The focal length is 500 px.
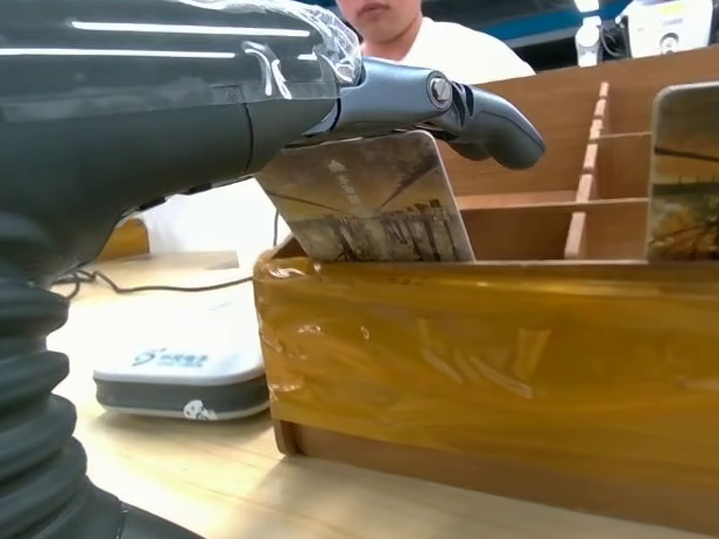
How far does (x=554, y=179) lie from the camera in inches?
9.97

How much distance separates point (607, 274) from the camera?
111mm

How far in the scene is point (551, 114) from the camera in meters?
0.245

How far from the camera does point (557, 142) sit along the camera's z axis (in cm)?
24.7

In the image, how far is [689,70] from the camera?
21.1 centimetres

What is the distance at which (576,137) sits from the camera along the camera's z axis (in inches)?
9.53

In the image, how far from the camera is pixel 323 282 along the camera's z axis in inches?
5.96

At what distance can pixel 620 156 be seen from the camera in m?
0.173

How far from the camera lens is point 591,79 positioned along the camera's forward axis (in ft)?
0.760
